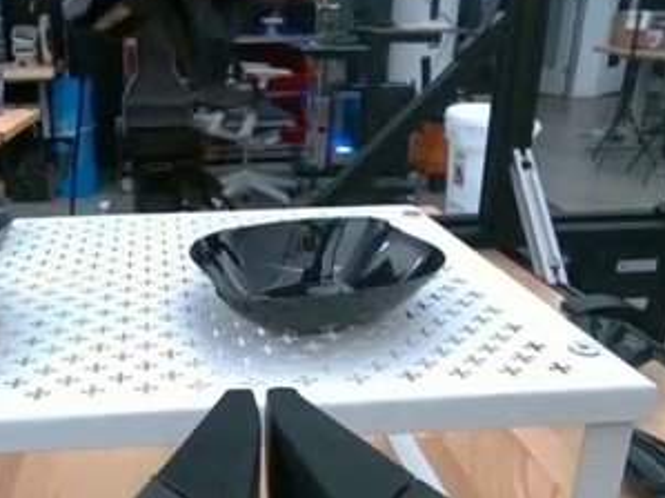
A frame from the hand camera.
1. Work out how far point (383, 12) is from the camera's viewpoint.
~400.6 cm
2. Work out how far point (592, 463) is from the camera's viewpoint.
~24.1 cm
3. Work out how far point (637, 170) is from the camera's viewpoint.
~462.3 cm
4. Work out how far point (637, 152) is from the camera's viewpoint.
~487.3 cm
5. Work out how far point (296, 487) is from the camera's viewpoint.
~8.3 cm
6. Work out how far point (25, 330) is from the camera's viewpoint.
~24.0 cm
